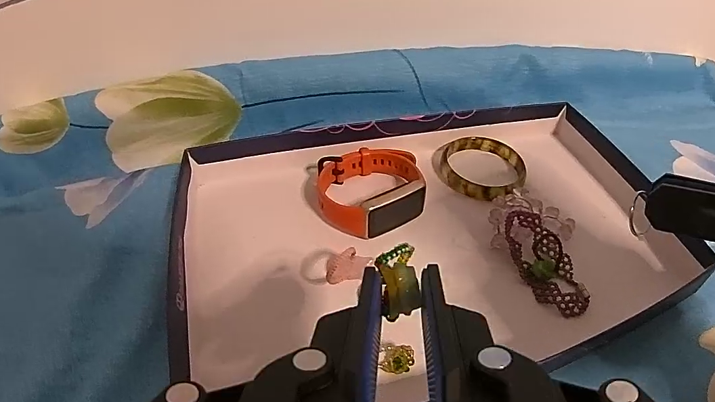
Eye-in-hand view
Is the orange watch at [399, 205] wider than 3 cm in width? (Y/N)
Y
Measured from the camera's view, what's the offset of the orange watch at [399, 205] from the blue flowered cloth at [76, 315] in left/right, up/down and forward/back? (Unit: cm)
Right: 17.9 cm, up: 6.1 cm, forward: 6.8 cm
